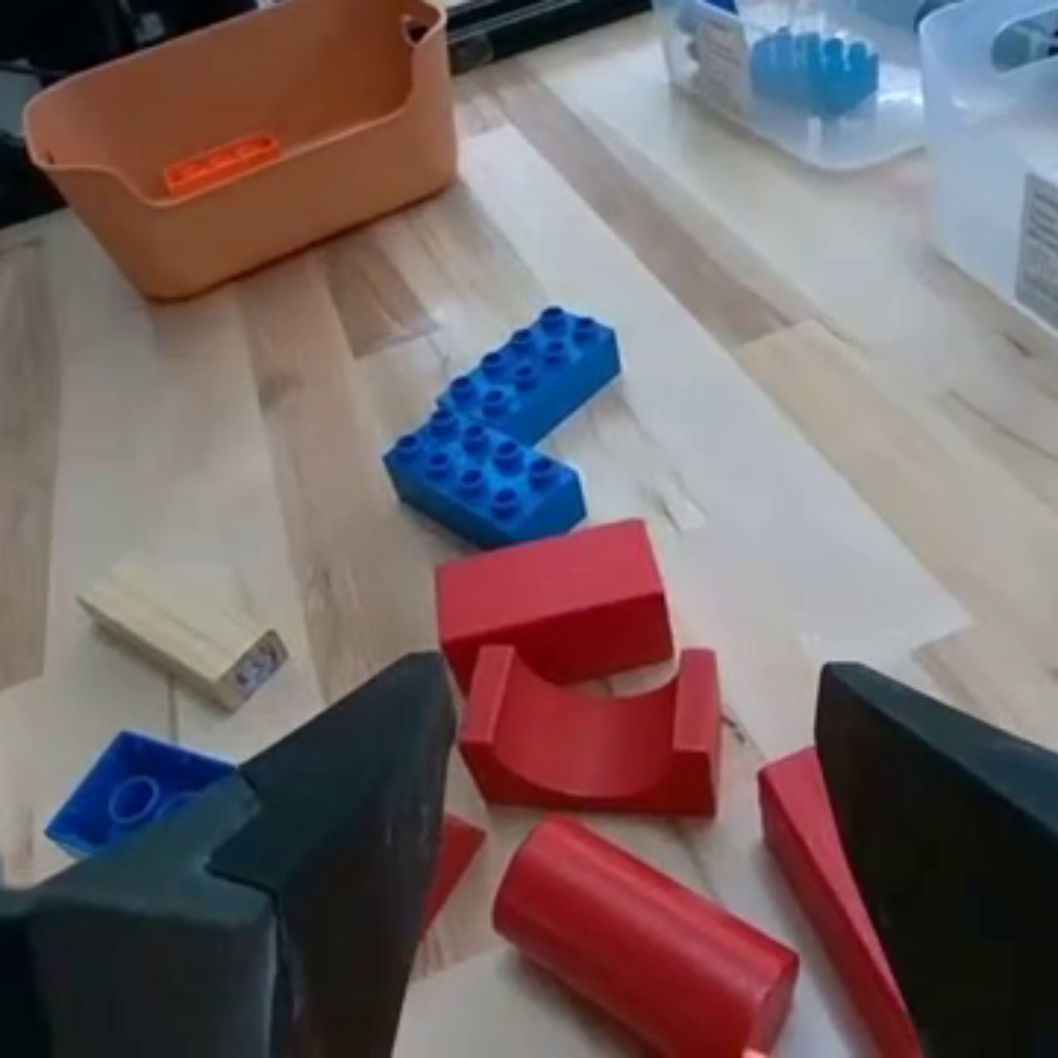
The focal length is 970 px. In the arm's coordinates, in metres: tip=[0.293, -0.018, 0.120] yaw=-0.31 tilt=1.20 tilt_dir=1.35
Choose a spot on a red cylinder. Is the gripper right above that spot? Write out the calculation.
Red cylinder: at (648, 950)
Going straight down, the gripper lands at: (733, 1036)
Gap right in the image ~ -0.015 m
Gap up in the image ~ 0.016 m
Image right, in the arm's axes = (cos(yaw), sin(yaw)) = (cos(-0.31), sin(-0.31)) = (0.952, -0.305)
Image up, in the arm's axes = (-sin(yaw), cos(yaw)) = (0.305, 0.952)
Move = gap right * image right + gap up * image up = -0.015 * (0.952, -0.305) + 0.016 * (0.305, 0.952) = (-0.009, 0.020) m
Target = tip + move = (0.293, -0.018) + (-0.009, 0.020) = (0.284, 0.002) m
Distance to move = sqrt((-0.009)**2 + 0.020**2) = 0.022 m
Lined up (within 0.02 m)? 0.022 >= 0.02, so no
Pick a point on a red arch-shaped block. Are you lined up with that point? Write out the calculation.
Red arch-shaped block: at (562, 747)
Going straight down, the gripper lands at: (733, 1036)
Gap right in the image ~ -0.035 m
Gap up in the image ~ 0.075 m
Image right, in the arm's axes = (cos(yaw), sin(yaw)) = (cos(-0.31), sin(-0.31)) = (0.952, -0.305)
Image up, in the arm's axes = (-sin(yaw), cos(yaw)) = (0.305, 0.952)
Move = gap right * image right + gap up * image up = -0.035 * (0.952, -0.305) + 0.075 * (0.305, 0.952) = (-0.010, 0.082) m
Target = tip + move = (0.293, -0.018) + (-0.010, 0.082) = (0.283, 0.064) m
Distance to move = sqrt((-0.010)**2 + 0.082**2) = 0.083 m
Lined up (within 0.02 m)? 0.083 >= 0.02, so no
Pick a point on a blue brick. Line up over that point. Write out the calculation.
Blue brick: at (145, 777)
Going straight down, the gripper lands at: (733, 1036)
Gap right in the image ~ -0.141 m
Gap up in the image ~ 0.072 m
Image right, in the arm's axes = (cos(yaw), sin(yaw)) = (cos(-0.31), sin(-0.31)) = (0.952, -0.305)
Image up, in the arm's axes = (-sin(yaw), cos(yaw)) = (0.305, 0.952)
Move = gap right * image right + gap up * image up = -0.141 * (0.952, -0.305) + 0.072 * (0.305, 0.952) = (-0.112, 0.112) m
Target = tip + move = (0.293, -0.018) + (-0.112, 0.112) = (0.181, 0.094) m
Distance to move = sqrt((-0.112)**2 + 0.112**2) = 0.158 m
Lined up to begin with (within 0.02 m)? 0.158 >= 0.02, so no
